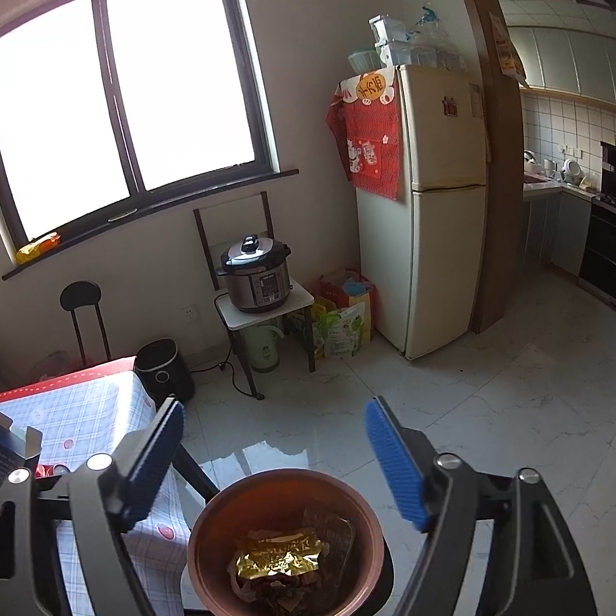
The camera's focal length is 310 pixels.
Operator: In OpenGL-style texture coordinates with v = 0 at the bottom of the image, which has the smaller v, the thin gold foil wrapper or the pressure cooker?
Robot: the thin gold foil wrapper
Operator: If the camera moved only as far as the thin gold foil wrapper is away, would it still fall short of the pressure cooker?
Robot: yes
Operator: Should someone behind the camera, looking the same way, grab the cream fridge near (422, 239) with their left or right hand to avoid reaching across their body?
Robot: right
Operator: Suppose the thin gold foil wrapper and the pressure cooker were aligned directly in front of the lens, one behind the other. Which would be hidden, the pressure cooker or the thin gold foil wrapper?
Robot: the pressure cooker
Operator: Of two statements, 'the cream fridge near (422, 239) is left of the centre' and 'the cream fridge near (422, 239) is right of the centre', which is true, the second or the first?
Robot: the second
